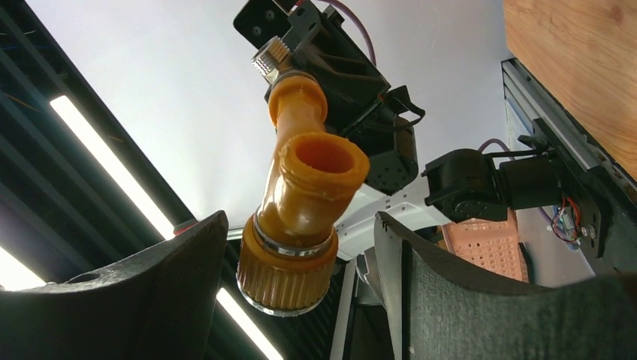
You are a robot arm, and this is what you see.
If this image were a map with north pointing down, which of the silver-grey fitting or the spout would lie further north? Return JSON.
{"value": "the spout"}
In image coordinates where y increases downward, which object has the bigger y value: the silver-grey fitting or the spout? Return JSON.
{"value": "the spout"}
